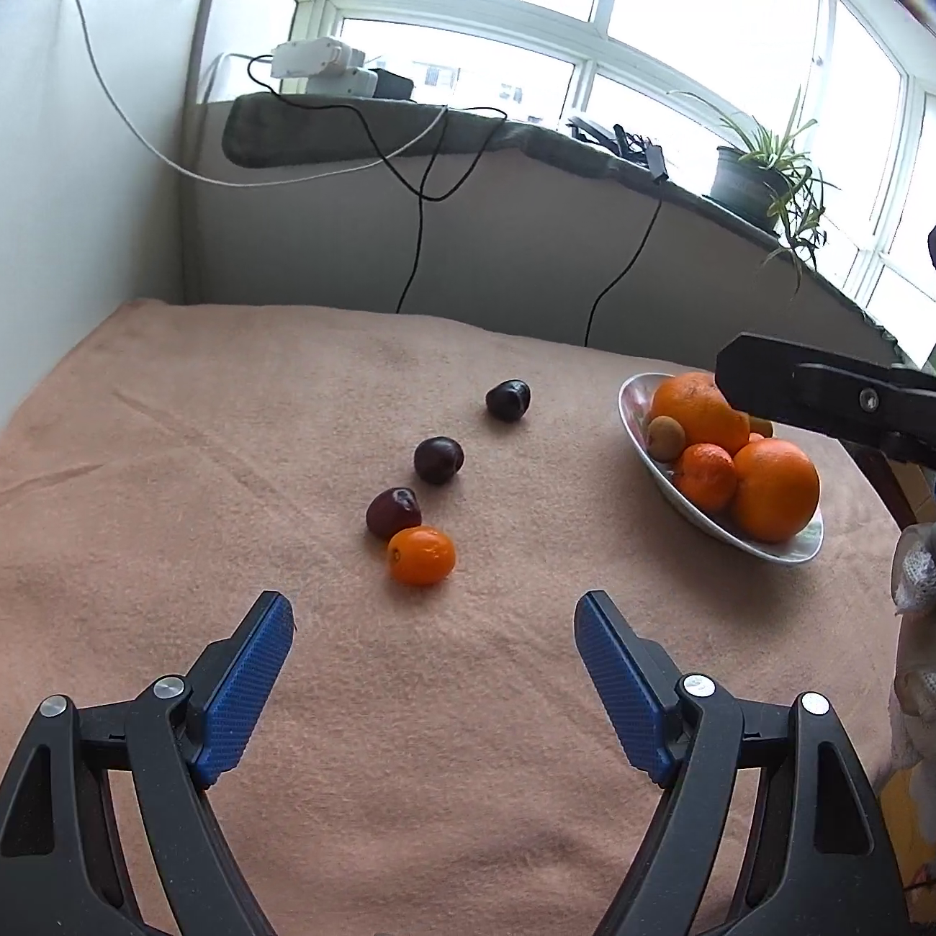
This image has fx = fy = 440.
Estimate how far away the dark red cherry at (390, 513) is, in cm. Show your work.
Physical span ≈ 2.5 cm
Edges: (367, 526), (416, 500)
Span in the image = √((416 − 367)² + (526 − 500)²) = 55 px
Depth = focal length × physical span ÷ span in the image = 440 × 2.5 ÷ 55 = 20.0 cm
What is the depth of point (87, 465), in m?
0.181
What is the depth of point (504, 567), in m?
0.194
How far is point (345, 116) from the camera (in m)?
0.328
